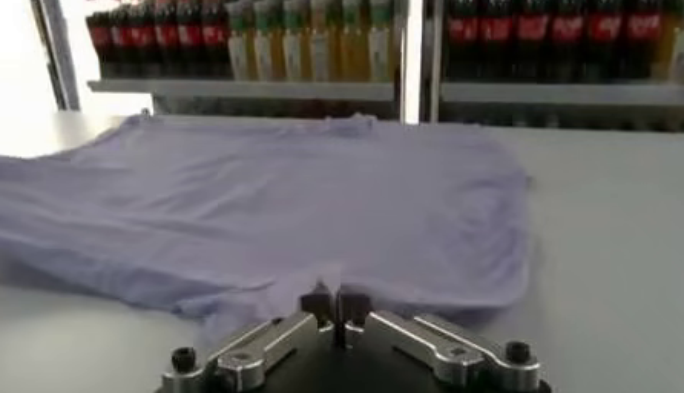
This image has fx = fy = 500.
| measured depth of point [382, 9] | 101.6 centimeters |
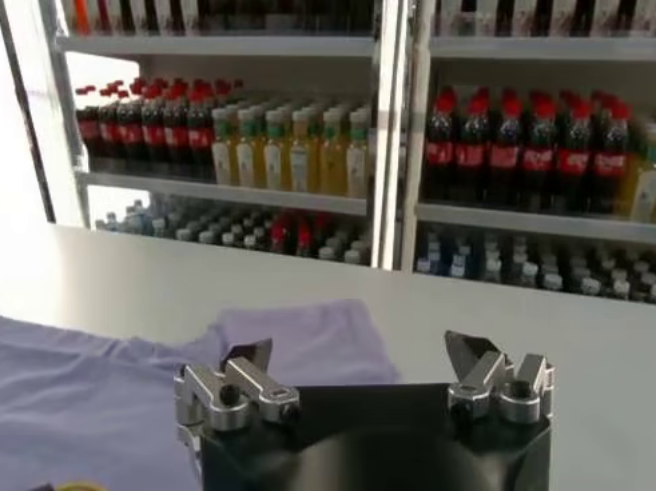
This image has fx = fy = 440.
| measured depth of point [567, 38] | 83.0 centimeters |
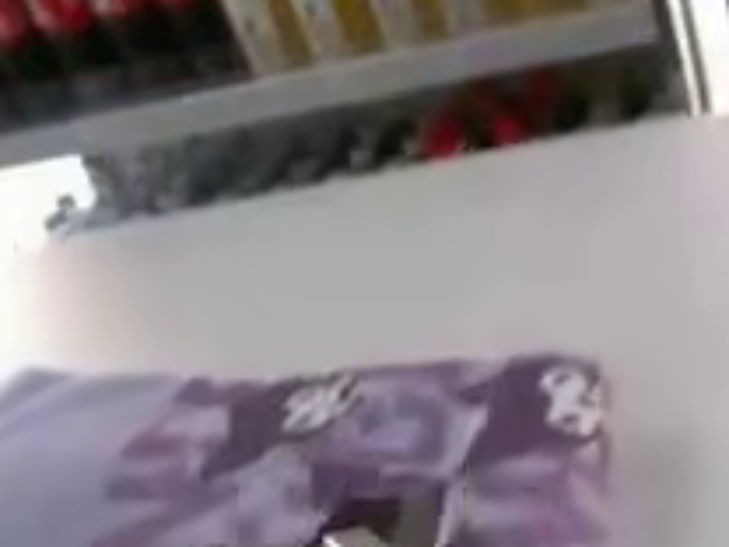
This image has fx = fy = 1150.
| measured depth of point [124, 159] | 159.3 centimeters |
